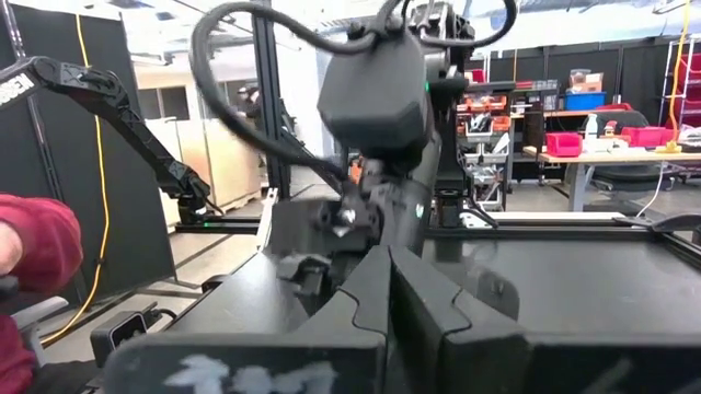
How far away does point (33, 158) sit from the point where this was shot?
roughly 1.72 m

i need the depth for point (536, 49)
roughly 3.93 m

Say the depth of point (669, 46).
roughly 3.50 m

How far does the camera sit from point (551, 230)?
roughly 0.68 m

